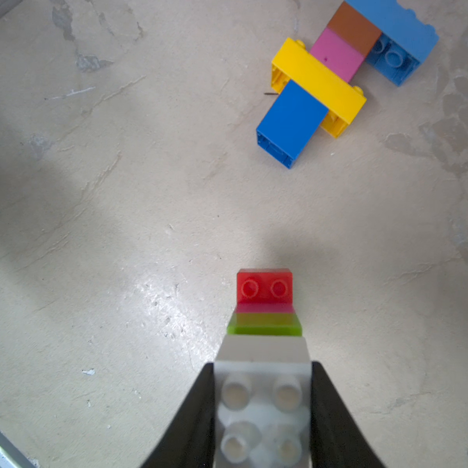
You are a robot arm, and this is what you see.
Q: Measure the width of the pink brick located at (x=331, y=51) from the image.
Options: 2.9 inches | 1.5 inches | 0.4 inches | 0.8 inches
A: 0.8 inches
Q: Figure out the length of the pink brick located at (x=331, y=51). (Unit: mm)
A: 31 millimeters.
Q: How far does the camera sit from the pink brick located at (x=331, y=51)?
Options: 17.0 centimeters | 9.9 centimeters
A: 17.0 centimeters
